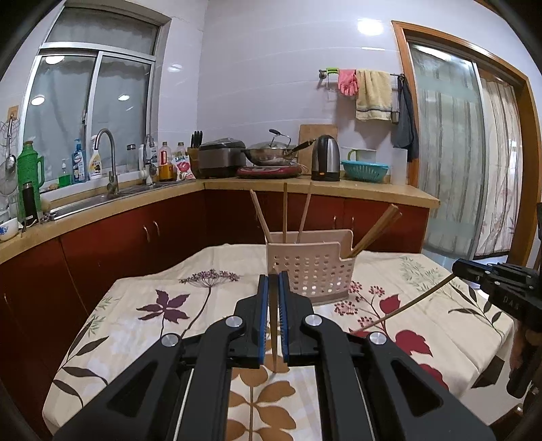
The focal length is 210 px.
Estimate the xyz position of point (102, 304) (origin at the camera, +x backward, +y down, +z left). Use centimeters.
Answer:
(-35.8, 18.7, 41.8)

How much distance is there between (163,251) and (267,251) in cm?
66.7

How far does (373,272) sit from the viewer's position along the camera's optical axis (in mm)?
530

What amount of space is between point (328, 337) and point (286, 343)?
0.053 ft

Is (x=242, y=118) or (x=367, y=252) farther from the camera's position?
(x=242, y=118)

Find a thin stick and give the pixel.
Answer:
(407, 306)

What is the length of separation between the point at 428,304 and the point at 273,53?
176.1cm

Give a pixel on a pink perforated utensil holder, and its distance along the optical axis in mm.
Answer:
[313, 271], 390 mm

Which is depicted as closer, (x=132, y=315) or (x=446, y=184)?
(x=132, y=315)

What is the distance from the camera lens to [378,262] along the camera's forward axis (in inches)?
23.12

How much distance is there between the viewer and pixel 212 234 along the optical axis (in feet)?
3.759

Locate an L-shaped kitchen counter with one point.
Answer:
(305, 185)

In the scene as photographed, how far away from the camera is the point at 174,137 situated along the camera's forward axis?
4.676 ft

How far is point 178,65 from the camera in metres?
1.216

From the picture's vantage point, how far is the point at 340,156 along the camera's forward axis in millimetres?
1102

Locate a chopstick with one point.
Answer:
[273,336]

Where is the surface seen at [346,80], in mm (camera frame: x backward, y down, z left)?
(-977, -910, -454)

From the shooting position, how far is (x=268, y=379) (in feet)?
0.816

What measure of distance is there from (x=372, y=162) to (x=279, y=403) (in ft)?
3.877

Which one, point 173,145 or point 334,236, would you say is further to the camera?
point 173,145

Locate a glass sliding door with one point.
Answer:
[457,153]

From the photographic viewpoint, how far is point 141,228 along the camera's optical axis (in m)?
0.722
